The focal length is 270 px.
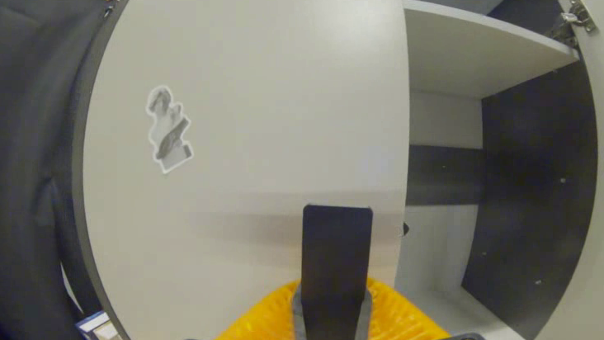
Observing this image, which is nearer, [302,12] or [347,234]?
[347,234]

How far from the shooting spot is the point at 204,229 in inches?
6.37

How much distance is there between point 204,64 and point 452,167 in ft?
1.378

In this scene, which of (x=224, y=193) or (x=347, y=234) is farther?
(x=224, y=193)

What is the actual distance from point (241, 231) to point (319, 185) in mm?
60

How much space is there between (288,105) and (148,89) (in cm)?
10.9

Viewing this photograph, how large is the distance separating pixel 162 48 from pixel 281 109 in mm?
115

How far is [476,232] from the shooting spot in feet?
1.341

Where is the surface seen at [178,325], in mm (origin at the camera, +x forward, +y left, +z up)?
(170, 108, -150)

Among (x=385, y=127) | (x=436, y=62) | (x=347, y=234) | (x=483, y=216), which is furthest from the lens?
(x=483, y=216)

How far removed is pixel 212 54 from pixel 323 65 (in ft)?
0.256

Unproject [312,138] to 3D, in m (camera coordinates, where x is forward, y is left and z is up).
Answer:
(0.154, -0.006, 0.021)

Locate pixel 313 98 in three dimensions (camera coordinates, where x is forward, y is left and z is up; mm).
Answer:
(153, -6, 49)

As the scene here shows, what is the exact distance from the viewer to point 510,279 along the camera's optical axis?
11.19 inches

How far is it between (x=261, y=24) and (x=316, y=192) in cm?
13.3

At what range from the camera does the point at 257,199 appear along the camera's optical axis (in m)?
0.158

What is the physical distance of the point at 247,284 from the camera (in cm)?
16.1

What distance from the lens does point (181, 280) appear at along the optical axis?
0.166 m

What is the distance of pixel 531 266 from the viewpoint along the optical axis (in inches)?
9.54

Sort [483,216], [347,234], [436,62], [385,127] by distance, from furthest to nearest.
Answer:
[483,216] > [436,62] > [385,127] > [347,234]

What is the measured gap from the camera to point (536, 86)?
240 mm

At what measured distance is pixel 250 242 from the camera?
0.159m

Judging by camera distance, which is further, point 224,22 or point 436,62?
point 436,62
